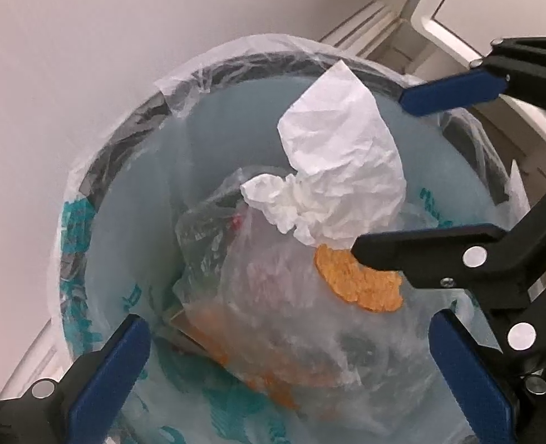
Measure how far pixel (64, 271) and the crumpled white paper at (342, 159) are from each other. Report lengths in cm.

13.0

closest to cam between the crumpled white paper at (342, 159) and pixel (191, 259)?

crumpled white paper at (342, 159)

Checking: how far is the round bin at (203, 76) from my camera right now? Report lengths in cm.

16.5

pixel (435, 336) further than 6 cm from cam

yes

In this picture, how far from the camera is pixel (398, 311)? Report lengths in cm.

19.5

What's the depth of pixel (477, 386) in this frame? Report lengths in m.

0.068

